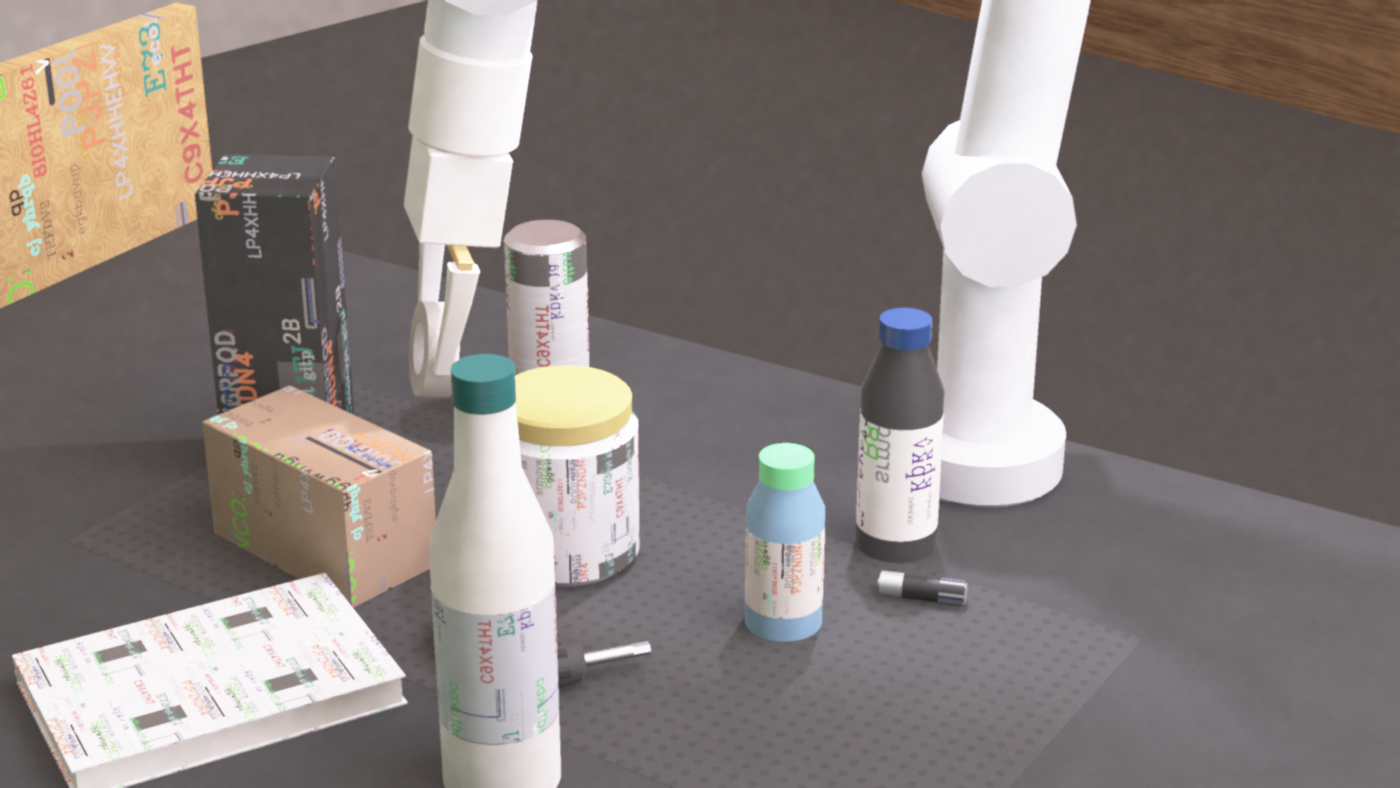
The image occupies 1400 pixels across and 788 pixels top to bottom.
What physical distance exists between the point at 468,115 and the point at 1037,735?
474 millimetres

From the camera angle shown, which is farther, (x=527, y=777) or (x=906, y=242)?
(x=906, y=242)

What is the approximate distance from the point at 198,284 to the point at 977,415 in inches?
25.53

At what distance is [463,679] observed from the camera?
1080mm

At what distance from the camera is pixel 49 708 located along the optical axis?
1159mm

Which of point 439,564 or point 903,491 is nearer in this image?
point 439,564

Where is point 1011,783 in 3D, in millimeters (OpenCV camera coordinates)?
(158, 198, 1132)

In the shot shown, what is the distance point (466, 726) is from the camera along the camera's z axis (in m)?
1.092

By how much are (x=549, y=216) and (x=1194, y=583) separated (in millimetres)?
2507

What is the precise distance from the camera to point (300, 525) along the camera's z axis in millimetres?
1289

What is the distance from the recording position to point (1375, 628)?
1264 millimetres

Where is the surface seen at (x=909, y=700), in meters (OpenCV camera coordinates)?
(0.113, 0.165, 1.198)

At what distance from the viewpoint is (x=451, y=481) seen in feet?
3.472

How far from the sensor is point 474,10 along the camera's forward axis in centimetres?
124.4

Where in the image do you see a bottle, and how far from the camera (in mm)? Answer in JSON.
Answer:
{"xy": [900, 443], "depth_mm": 1293}

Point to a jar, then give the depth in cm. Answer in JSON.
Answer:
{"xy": [581, 467], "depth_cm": 126.4}

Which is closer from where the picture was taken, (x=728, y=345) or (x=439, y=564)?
(x=439, y=564)

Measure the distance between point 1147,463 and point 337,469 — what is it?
526 mm

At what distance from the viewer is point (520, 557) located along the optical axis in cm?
105.4
